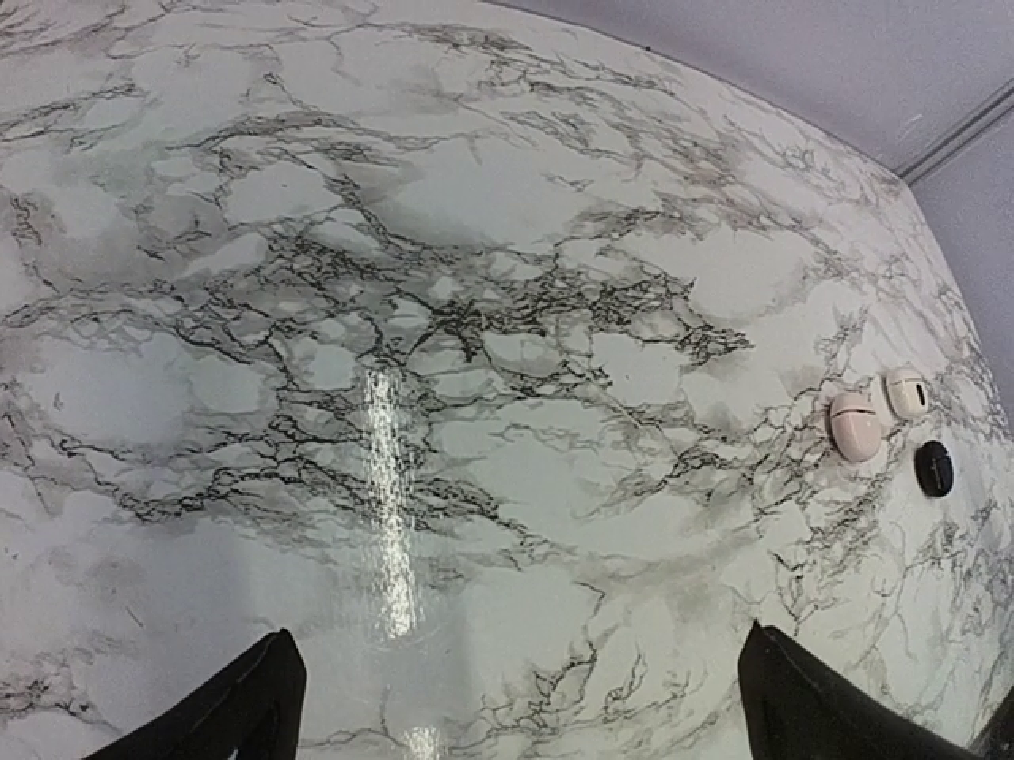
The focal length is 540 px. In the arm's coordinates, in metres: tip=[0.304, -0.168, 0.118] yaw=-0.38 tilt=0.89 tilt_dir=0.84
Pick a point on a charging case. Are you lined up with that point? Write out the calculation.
Charging case: pixel (907, 387)
Spot straight below the gripper: (409, 632)
Error right in the image ≈ 0.383 m
Error up in the image ≈ 0.149 m
Image right, in the arm's axes = (cos(yaw), sin(yaw)) = (cos(-0.38), sin(-0.38)) = (0.929, -0.371)
Image up, in the arm's axes = (-sin(yaw), cos(yaw)) = (0.371, 0.929)
Move = error right × image right + error up × image up = 0.383 × (0.929, -0.371) + 0.149 × (0.371, 0.929) = (0.411, -0.004) m
Goal = tip + move = (0.304, -0.168) + (0.411, -0.004) = (0.715, -0.172) m
Distance to move = √(0.411² + (-0.004)²) = 0.411 m
Lined up (within 0.02 m)? 0.411 ≥ 0.02, so no
